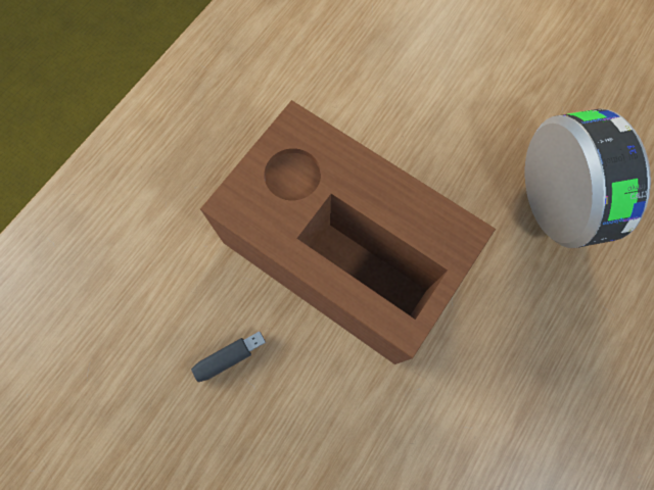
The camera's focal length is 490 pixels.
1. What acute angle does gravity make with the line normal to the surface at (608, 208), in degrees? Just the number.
46
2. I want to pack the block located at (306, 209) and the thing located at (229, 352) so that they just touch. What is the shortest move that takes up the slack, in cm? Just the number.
3
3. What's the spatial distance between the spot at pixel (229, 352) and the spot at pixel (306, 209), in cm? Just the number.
11
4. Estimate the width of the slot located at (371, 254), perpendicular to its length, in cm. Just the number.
3
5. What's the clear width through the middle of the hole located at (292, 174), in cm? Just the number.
3
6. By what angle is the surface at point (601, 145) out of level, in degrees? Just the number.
4
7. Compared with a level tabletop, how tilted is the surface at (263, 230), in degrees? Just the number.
0
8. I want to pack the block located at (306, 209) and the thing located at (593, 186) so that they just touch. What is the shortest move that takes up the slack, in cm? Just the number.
6
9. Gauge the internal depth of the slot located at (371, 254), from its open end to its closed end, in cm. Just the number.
6
